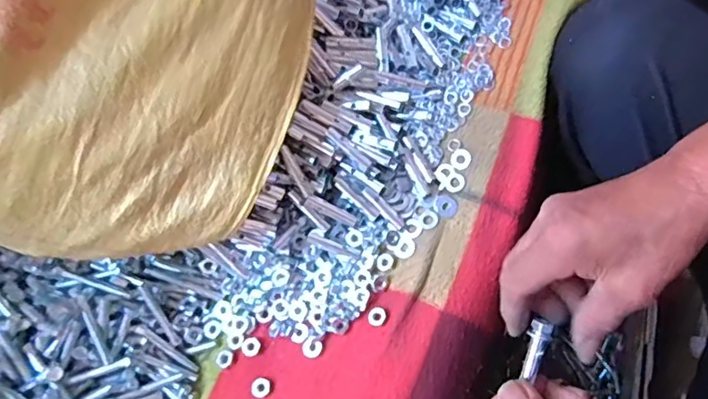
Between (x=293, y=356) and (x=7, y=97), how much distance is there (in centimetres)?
25.6

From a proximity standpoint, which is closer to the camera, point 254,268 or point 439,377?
point 439,377

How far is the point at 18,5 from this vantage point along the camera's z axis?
13.73 inches

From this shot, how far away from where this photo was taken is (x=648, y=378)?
0.622 metres

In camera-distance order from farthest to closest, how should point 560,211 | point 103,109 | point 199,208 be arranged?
point 199,208 → point 103,109 → point 560,211

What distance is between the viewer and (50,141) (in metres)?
0.363

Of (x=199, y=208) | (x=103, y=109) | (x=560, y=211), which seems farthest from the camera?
(x=199, y=208)

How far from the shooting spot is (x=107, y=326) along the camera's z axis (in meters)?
0.454

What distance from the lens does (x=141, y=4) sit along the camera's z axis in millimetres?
381

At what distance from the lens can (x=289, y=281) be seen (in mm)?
454

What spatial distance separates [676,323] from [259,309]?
0.601m

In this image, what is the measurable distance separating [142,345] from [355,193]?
204 millimetres

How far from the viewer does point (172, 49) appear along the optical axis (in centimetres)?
38.8

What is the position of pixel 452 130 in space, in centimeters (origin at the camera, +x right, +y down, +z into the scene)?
(8.7, -6.0, 46.5)

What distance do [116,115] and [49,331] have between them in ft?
0.595

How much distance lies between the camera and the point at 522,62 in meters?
0.456

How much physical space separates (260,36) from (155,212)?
145 mm

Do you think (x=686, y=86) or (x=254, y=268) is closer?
(x=686, y=86)

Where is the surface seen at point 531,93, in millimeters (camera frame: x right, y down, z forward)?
(151, -90, 446)

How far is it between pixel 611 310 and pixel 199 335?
325 millimetres

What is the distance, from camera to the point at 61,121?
36.2 cm

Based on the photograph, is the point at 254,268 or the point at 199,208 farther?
the point at 254,268

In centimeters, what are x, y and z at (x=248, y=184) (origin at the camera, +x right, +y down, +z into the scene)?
(-7.3, -1.0, 41.2)
